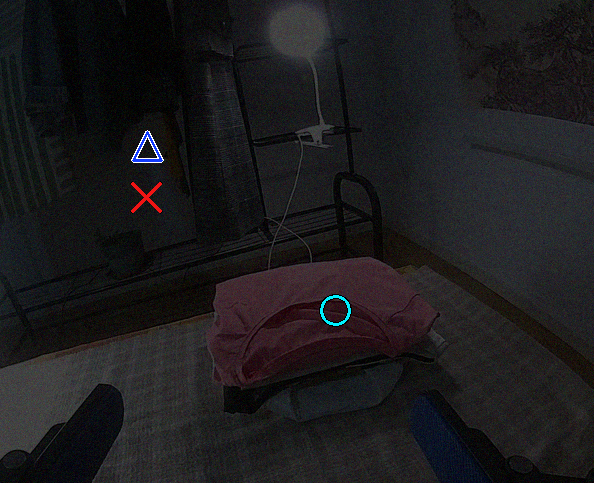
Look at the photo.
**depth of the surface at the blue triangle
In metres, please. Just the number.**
1.33

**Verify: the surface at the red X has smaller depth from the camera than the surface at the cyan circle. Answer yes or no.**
no

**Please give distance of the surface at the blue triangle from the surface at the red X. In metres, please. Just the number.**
0.22

